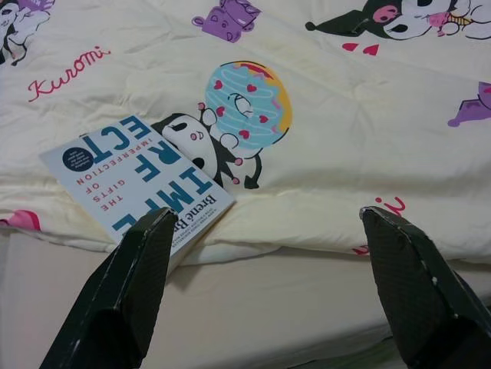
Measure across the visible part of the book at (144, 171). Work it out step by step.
Real size ≈ 13.6 cm
Edge pixels: (97, 221), (170, 144)
Size in pixels = sqrt((170 - 97)^2 + (221 - 144)^2) = 106 px
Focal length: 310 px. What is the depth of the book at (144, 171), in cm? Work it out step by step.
Depth = focal length * real size / size in pixels = 310 * 13.6 / 106 = 39.8 cm
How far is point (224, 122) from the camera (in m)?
0.415
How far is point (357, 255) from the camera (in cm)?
38.0
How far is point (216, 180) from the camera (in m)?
0.409
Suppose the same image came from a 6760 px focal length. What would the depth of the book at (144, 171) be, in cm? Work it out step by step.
Depth = focal length * real size / size in pixels = 6760 * 13.6 / 106 = 867.3 cm
